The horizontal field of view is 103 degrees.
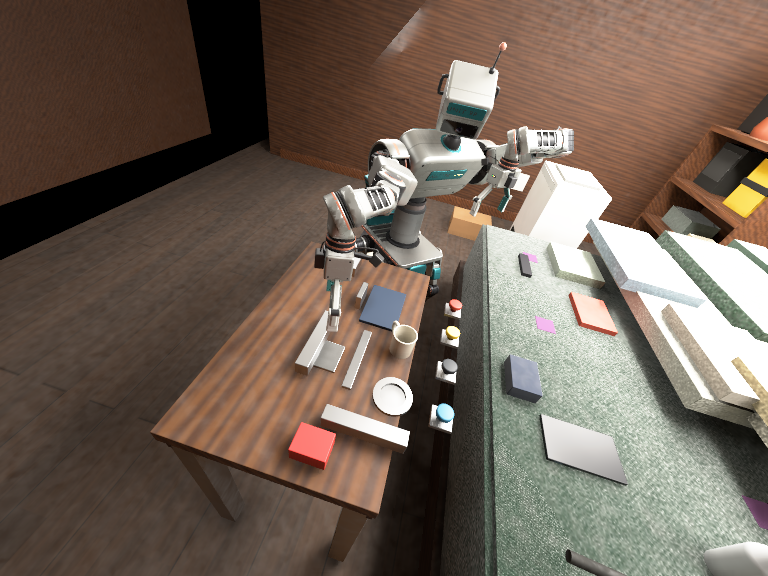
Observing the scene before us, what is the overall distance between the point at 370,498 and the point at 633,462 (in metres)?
0.857

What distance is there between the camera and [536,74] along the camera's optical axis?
8.774 ft

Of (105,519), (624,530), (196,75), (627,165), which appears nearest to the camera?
(624,530)

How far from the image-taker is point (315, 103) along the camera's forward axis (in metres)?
3.258

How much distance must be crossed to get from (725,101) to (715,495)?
3228 millimetres

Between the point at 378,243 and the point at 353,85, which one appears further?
the point at 353,85

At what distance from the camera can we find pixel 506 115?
114.62 inches

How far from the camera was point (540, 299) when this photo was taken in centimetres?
146.5

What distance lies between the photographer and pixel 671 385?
47.06 inches

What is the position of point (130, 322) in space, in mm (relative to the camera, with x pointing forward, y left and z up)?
(1666, 1388, -189)

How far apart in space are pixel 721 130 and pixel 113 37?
16.140 ft

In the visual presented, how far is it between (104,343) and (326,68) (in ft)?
9.857

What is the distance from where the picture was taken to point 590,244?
11.174 ft

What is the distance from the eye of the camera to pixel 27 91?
2147mm

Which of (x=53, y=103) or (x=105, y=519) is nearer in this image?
(x=105, y=519)

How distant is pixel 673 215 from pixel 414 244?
253.4 cm

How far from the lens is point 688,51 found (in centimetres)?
237.1

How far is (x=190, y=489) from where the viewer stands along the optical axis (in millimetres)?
1173

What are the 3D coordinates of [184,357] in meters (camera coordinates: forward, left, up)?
(1.570, 1.029, -0.358)

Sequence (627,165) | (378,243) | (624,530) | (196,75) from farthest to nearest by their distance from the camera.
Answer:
(196,75) > (627,165) > (378,243) > (624,530)

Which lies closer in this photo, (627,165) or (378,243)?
(378,243)

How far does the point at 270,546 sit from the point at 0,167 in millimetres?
3061

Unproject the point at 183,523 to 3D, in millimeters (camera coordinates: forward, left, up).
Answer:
(1098, 723, -849)
